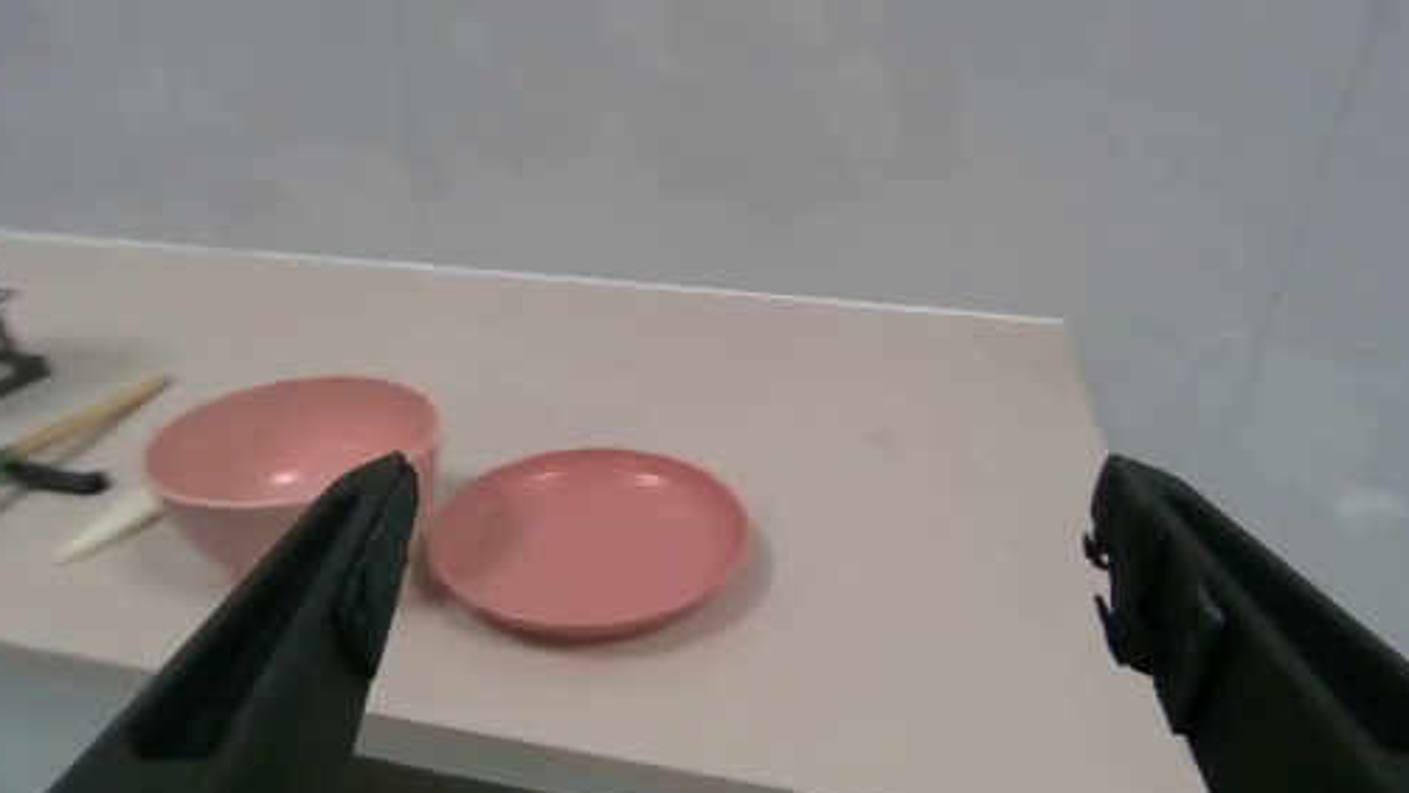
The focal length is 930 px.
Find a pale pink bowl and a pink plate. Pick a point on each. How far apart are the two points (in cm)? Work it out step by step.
Pale pink bowl: at (248, 454), depth ≈ 51.2 cm
Pink plate: at (586, 544), depth ≈ 50.1 cm
Offset across the image ≈ 19.5 cm
Depth offset = 51.2 - 50.1 = 1.1 cm
Total distance = sqrt(offset across the image^2 + depth offset^2) = sqrt(19.5^2 + 1.1^2) = 19.5 cm
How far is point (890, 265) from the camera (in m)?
0.828
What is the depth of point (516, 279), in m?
0.883
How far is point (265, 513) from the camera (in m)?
0.415
